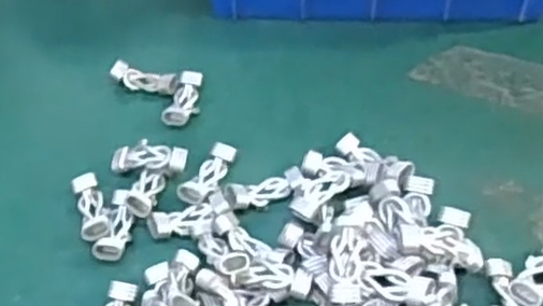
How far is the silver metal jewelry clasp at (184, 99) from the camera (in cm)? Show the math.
Edge pixels: (197, 71), (174, 127)
Actual size ≈ 3.7 cm
Apparent size = √((197 − 174)² + (127 − 71)²) = 61 px
Focal length ≈ 720 px
Distance from the camera = focal length × actual size / apparent size = 720 × 3.7 / 61 = 43.7 cm
